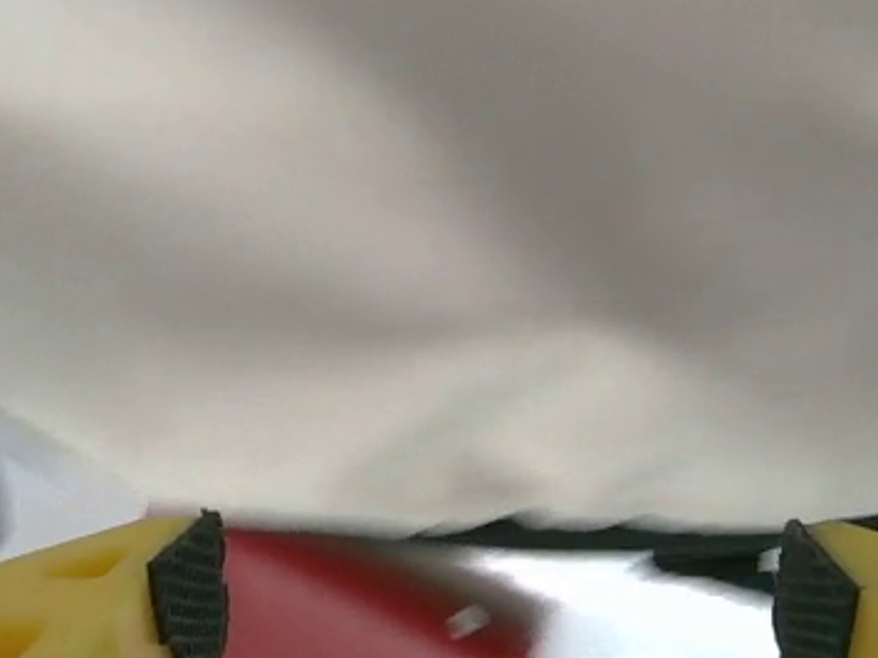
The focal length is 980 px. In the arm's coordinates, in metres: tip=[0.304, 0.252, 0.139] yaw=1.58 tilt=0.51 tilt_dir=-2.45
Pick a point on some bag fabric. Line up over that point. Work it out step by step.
Bag fabric: at (562, 77)
Going straight down, the gripper lands at: (656, 378)
Offset right in the image ~ -0.019 m
Offset up in the image ~ 0.052 m
Image right, in the arm's axes = (cos(yaw), sin(yaw)) = (cos(1.58), sin(1.58)) = (-0.009, 1.000)
Image up, in the arm's axes = (-sin(yaw), cos(yaw)) = (-1.000, -0.009)
Move = offset right * image right + offset up * image up = -0.019 * (-0.009, 1.000) + 0.052 * (-1.000, -0.009) = (-0.052, -0.019) m
Target = tip + move = (0.304, 0.252) + (-0.052, -0.019) = (0.252, 0.233) m
Distance to move = sqrt((-0.052)**2 + (-0.019)**2) = 0.055 m
Already lined up (within 0.02 m)? 0.055 >= 0.02, so no
